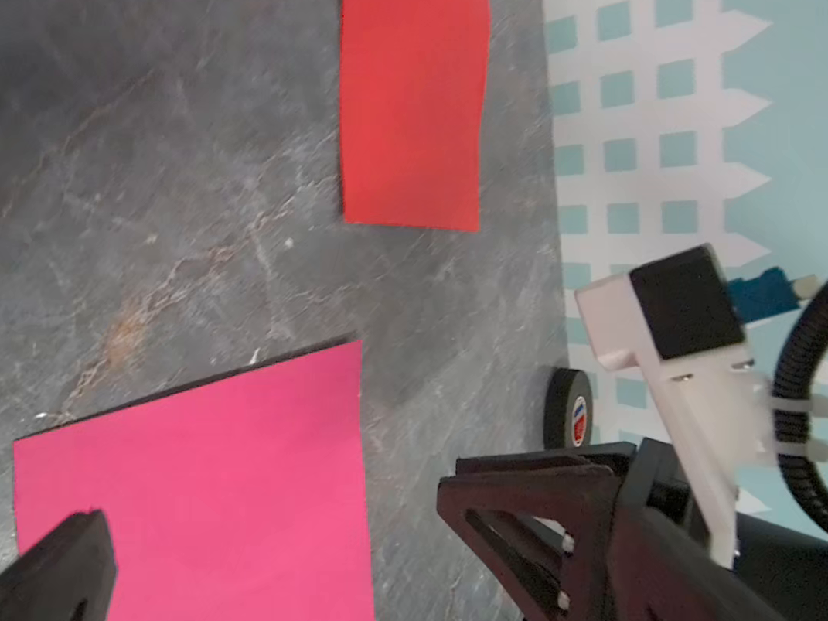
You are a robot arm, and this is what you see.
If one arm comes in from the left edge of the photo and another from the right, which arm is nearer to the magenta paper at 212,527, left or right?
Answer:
left
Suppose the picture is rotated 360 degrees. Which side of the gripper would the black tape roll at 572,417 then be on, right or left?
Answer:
right
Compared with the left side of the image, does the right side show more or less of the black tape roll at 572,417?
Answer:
more
